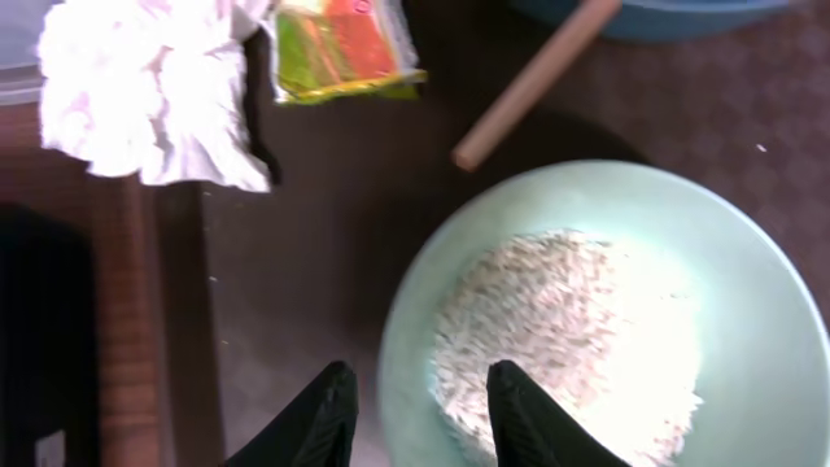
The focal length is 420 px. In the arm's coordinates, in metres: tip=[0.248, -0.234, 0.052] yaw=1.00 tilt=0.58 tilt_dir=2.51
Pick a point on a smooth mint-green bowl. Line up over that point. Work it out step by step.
Smooth mint-green bowl: at (617, 200)
Spot straight below the gripper: (409, 355)
Gap right in the image ≈ 0.065 m
Gap up in the image ≈ 0.050 m
Image right, in the arm's axes = (cos(yaw), sin(yaw)) = (cos(1.00), sin(1.00)) = (0.540, 0.841)
Image up, in the arm's axes = (-sin(yaw), cos(yaw)) = (-0.841, 0.540)
Move = gap right * image right + gap up * image up = 0.065 * (0.540, 0.841) + 0.050 * (-0.841, 0.540) = (-0.007, 0.082) m
New position = tip + move = (0.248, -0.234) + (-0.007, 0.082) = (0.241, -0.152) m
Distance to move = sqrt((-0.007)^2 + 0.082^2) = 0.082 m
Lined up before moving (within 0.02 m)? 0.082 >= 0.02, so no
